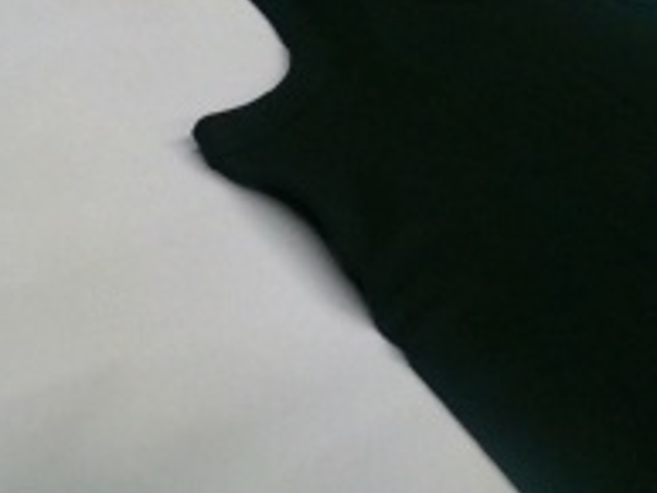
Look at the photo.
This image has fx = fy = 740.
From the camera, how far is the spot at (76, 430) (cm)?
17.6

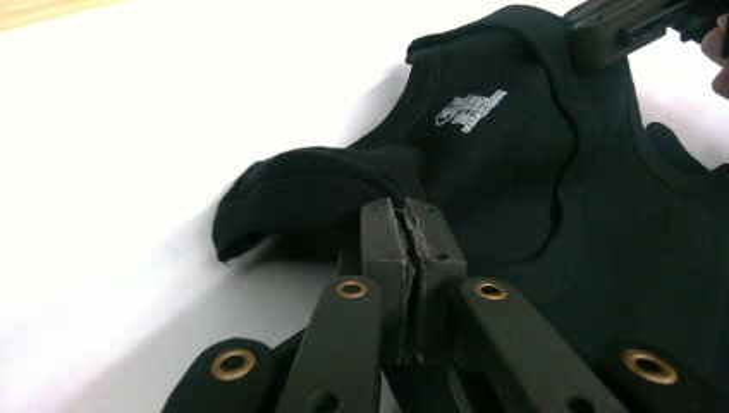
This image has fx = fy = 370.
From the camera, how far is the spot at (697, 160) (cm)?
26.8

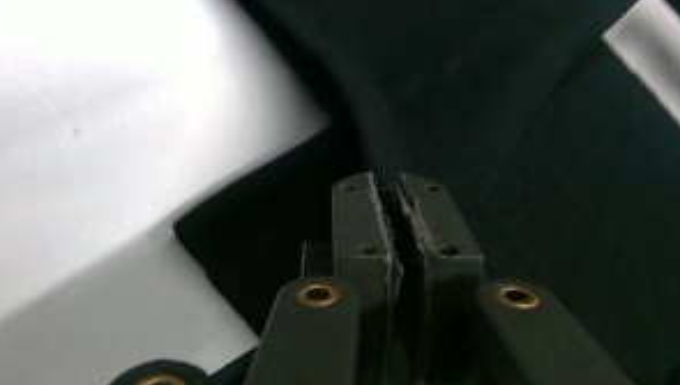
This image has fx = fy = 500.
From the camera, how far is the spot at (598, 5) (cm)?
37.9

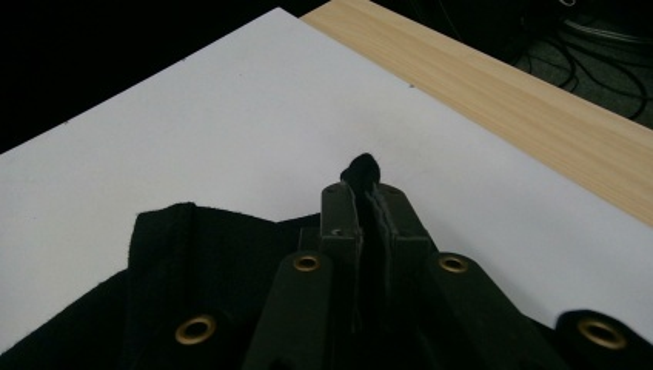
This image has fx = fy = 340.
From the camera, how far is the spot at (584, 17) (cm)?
129.7

